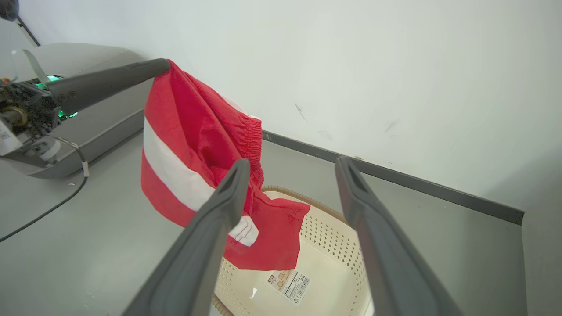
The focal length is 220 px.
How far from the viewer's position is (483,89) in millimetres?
353

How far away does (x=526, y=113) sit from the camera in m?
0.336

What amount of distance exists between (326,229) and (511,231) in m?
0.440

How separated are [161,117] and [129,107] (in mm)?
885

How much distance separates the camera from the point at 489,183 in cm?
44.6

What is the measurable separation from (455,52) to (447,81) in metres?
0.052

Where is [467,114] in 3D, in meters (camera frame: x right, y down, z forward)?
(0.341, -0.075, 0.391)

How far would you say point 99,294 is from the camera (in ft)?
1.621

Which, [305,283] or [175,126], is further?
[305,283]

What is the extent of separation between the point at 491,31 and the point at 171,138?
17.58 inches

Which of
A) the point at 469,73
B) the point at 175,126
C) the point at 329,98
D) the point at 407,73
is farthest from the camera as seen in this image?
the point at 329,98

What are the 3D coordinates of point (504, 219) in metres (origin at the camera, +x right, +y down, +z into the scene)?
(0.506, 0.148, 0.472)

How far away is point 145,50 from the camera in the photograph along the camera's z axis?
36.09 inches

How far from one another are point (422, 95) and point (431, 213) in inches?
12.10

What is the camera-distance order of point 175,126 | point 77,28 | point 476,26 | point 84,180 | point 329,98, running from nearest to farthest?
point 175,126, point 476,26, point 329,98, point 84,180, point 77,28

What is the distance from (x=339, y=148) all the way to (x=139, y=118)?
81.3 centimetres

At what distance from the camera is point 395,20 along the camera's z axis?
0.364 meters

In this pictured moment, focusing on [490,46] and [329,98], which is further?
[329,98]

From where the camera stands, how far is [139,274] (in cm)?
51.6

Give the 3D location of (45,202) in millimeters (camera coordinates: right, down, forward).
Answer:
(-826, 166, 706)

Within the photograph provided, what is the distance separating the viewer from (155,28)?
0.782 m

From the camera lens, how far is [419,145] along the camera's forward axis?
487 mm

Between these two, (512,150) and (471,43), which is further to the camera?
(512,150)
